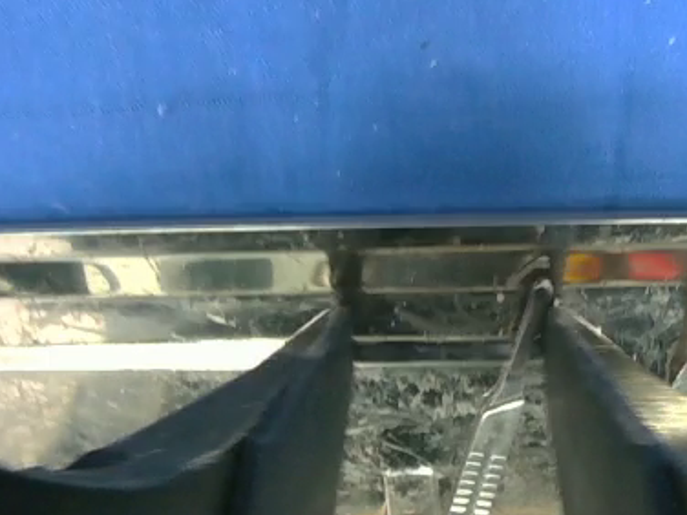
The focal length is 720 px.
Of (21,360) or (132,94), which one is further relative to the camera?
(21,360)

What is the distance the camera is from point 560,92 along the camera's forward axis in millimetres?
117

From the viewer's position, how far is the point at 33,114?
13.4cm

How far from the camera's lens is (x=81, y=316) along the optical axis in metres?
0.16

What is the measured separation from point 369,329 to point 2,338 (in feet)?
0.26

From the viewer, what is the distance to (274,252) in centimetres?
14.1

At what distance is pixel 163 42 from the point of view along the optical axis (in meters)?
0.12

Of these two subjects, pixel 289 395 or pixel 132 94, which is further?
pixel 132 94

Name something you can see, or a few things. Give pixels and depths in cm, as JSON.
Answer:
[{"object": "thin flat steel instrument", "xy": [485, 484], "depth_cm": 16.5}, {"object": "tray", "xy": [128, 238], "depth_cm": 14.3}]

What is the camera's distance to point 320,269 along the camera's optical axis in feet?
0.47

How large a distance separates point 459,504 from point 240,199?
0.09 meters

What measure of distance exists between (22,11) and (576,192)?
9.8 cm

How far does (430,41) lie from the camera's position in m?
0.12

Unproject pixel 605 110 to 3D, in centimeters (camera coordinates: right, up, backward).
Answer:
(4.4, 2.5, -11.7)

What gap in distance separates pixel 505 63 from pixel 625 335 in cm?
6.2

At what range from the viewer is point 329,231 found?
5.34 inches

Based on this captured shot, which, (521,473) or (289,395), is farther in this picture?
(521,473)

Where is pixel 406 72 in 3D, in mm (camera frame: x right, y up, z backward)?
(11, 31, -119)
